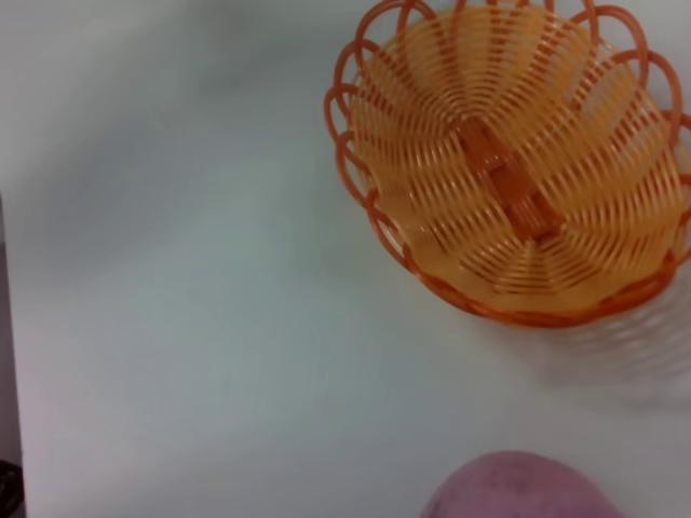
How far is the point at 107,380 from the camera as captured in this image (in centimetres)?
29.1

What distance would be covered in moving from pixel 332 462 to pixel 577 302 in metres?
0.111

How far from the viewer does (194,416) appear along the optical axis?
27.0cm

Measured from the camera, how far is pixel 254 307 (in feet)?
0.955

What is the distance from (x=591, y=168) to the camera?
28.2cm

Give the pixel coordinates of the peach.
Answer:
(524, 492)

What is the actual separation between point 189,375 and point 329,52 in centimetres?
19.5

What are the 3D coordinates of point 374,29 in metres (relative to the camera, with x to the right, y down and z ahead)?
(0.012, -0.129, 0.366)

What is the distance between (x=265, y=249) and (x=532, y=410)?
14.0cm

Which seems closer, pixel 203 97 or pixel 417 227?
pixel 417 227

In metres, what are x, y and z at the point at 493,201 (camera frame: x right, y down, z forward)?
(0.062, -0.026, 0.289)

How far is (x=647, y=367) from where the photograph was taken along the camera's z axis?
232mm

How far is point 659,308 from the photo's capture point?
24.3 centimetres

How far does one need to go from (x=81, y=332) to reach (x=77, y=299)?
2.0 centimetres

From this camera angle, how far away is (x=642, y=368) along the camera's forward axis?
0.764 ft

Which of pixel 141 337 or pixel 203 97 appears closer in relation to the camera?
pixel 141 337

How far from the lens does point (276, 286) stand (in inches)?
11.56
